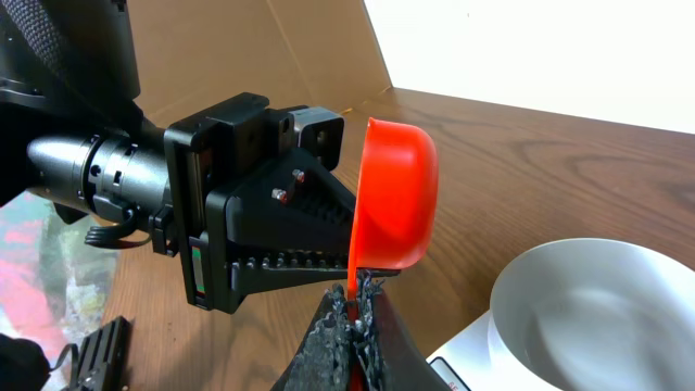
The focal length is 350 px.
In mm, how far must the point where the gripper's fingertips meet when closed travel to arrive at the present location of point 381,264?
20

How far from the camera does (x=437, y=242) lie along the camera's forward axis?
431 mm

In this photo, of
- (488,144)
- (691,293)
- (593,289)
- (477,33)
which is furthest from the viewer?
(477,33)

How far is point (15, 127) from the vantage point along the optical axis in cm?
17.1

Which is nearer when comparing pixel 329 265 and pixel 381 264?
pixel 381 264

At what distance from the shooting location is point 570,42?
19.01 inches

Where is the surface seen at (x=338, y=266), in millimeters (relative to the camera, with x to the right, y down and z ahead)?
(-2, 32, 157)

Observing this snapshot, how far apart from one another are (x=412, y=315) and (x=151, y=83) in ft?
2.464

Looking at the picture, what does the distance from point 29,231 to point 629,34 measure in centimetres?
114.4

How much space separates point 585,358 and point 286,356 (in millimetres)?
277

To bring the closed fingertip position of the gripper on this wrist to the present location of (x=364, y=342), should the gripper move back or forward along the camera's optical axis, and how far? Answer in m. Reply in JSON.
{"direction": "back", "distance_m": 0.025}

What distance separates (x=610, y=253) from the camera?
9.57 inches

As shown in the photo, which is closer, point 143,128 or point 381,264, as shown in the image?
point 381,264

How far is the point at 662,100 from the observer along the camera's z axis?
421 mm

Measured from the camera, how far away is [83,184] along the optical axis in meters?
0.167

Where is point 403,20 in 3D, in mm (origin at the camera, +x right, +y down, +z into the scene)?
(136, -398, 801)

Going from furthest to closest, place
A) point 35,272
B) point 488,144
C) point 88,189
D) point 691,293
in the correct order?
1. point 35,272
2. point 488,144
3. point 691,293
4. point 88,189

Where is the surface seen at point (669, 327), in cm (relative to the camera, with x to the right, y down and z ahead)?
(20.8, 8.6, 22.4)

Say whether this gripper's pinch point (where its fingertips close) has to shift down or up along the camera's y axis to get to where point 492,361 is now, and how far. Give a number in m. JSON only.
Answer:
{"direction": "down", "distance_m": 0.095}

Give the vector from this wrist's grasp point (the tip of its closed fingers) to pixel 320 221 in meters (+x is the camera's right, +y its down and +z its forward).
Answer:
(-0.010, -0.023, 0.056)

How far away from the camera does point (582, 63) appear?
0.482 m

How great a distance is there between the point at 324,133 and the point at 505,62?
1.659 ft

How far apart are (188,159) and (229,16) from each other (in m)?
0.790

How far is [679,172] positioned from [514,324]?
0.294m

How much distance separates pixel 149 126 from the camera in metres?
0.180

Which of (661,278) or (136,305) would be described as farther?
(136,305)

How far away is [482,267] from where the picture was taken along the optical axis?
14.74 inches
